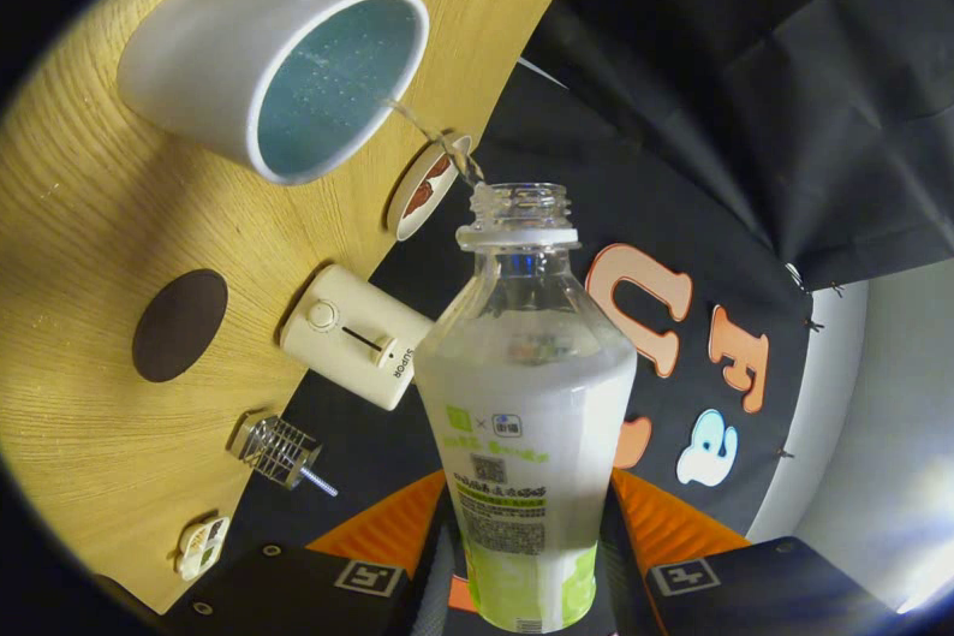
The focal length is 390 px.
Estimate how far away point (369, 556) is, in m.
0.075
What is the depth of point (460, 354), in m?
0.085
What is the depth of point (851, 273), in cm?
125.7
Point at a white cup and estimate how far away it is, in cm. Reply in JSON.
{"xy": [267, 59], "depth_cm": 4.5}
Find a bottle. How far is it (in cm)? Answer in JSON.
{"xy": [524, 354], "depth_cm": 8.4}
